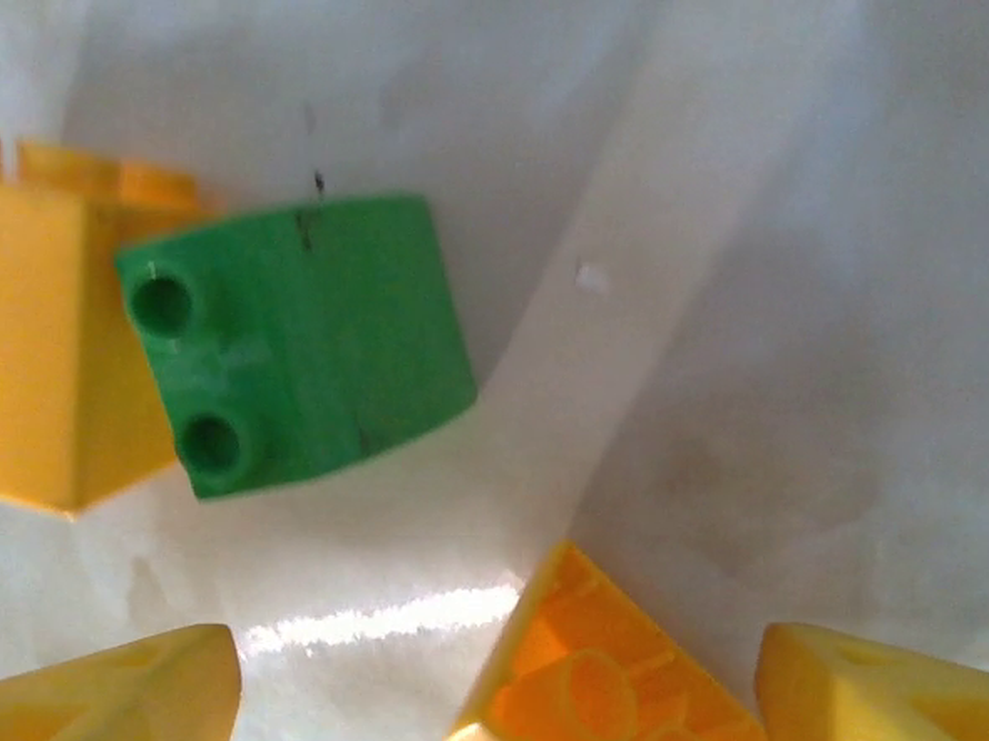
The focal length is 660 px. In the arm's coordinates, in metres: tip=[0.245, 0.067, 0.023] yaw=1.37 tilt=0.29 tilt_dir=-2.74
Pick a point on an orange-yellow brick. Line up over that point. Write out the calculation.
Orange-yellow brick: at (604, 720)
Spot straight below the gripper: (500, 657)
Offset right in the picture ≈ 0.015 m
Offset up in the picture ≈ 0.003 m
Picture right, in the arm's axes = (cos(yaw), sin(yaw)) = (cos(1.37), sin(1.37)) = (0.199, 0.980)
Picture up, in the arm's axes = (-sin(yaw), cos(yaw)) = (-0.980, 0.199)
Move = offset right × picture right + offset up × picture up = 0.015 × (0.199, 0.980) + 0.003 × (-0.980, 0.199) = (0.000, 0.015) m
Target = tip + move = (0.245, 0.067) + (0.000, 0.015) = (0.245, 0.082) m
Length of the move = √(0.000² + 0.015²) = 0.015 m
Lined up already (within 0.02 m)? 0.015 < 0.02, so yes
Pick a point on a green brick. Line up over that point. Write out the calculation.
Green brick: at (305, 343)
Spot straight below the gripper: (500, 657)
Offset right in the picture ≈ -0.020 m
Offset up in the picture ≈ 0.045 m
Picture right, in the arm's axes = (cos(yaw), sin(yaw)) = (cos(1.37), sin(1.37)) = (0.199, 0.980)
Picture up, in the arm's axes = (-sin(yaw), cos(yaw)) = (-0.980, 0.199)
Move = offset right × picture right + offset up × picture up = -0.020 × (0.199, 0.980) + 0.045 × (-0.980, 0.199) = (-0.048, -0.011) m
Target = tip + move = (0.245, 0.067) + (-0.048, -0.011) = (0.197, 0.056) m
Length of the move = √((-0.048)² + (-0.011)²) = 0.049 m
Lined up already (within 0.02 m)? 0.049 ≥ 0.02, so no
